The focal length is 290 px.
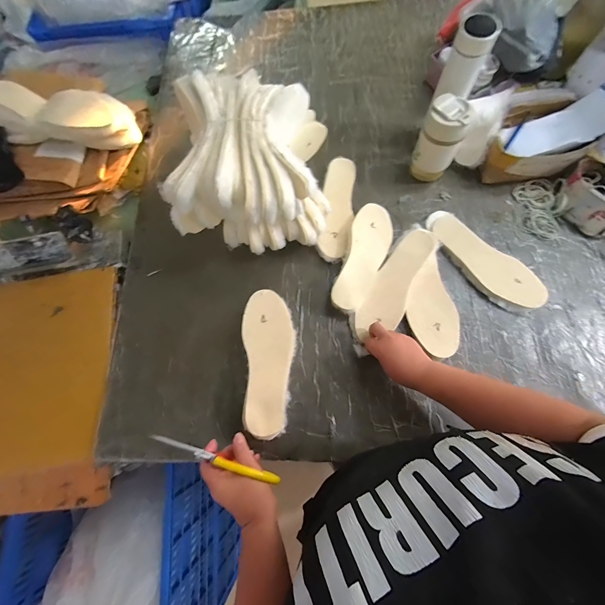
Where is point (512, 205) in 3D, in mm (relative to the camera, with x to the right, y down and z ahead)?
(464, -214, 631)

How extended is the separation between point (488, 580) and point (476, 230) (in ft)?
2.063

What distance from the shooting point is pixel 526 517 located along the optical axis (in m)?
0.192

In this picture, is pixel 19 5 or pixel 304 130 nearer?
pixel 304 130

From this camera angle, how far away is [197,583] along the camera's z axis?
772mm

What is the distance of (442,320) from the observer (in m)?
0.546

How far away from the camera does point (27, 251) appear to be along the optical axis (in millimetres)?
611

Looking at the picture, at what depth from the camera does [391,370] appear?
0.470 m

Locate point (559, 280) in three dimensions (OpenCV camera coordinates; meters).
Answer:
(0.515, -0.045, 0.573)

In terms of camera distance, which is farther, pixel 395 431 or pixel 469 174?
pixel 469 174

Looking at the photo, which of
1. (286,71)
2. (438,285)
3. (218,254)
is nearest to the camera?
(438,285)

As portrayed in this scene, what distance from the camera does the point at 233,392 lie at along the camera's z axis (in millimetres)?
551

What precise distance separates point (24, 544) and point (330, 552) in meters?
0.998

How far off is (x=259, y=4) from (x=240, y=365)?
1453mm

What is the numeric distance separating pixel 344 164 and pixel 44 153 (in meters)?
0.709

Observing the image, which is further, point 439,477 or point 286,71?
point 286,71

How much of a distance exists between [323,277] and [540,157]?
1.591 feet

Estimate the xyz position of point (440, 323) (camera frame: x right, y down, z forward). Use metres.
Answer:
(0.263, 0.040, 0.544)

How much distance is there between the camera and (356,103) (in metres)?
0.742

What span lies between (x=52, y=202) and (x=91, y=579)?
2.737 ft

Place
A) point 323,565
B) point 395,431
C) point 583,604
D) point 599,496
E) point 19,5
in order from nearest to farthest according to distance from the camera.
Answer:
point 583,604 < point 599,496 < point 323,565 < point 395,431 < point 19,5

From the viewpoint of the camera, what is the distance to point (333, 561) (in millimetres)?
222

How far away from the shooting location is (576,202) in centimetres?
57.9
